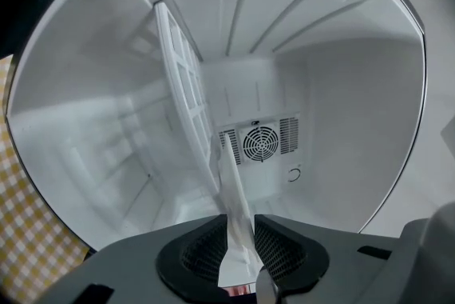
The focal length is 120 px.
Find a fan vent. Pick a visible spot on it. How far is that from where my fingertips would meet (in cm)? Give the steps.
Where the fingertips would meet: pixel (247, 211), depth ≈ 11.0 cm
Fan vent: pixel (260, 142), depth ≈ 26.1 cm
Ahead = object depth - fingertip depth = 26.1 - 11.0 = 15.1 cm
Right of the fingertips ≈ 3.8 cm
Down from the fingertips ≈ -8.2 cm
Total distance = sqrt(ahead^2 + right^2 + down^2) = sqrt(15.1^2 + 3.8^2 + (-8.2)^2) = 17.6 cm
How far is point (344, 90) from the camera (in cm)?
14.7
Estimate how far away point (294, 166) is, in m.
0.314
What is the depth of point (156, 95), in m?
0.188
